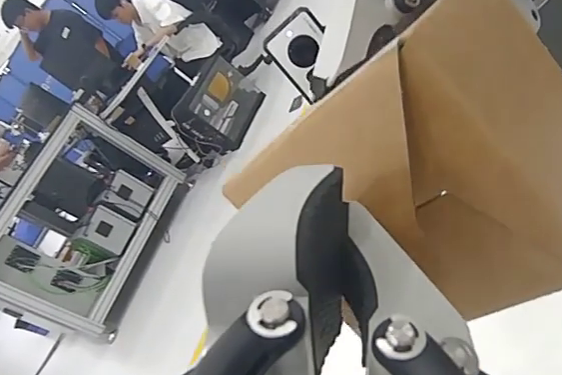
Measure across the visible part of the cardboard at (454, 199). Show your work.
True size: about 7.9 cm
Endpoints: (350, 77), (536, 296)
Size in the image = sqrt((536 - 350)^2 + (296 - 77)^2) = 287 px
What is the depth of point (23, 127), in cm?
309.7
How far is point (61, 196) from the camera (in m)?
3.26
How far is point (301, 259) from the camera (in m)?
0.10
